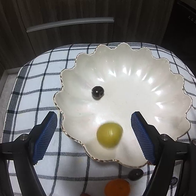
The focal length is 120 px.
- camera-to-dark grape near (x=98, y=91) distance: 0.260m
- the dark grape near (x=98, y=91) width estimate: 0.030m
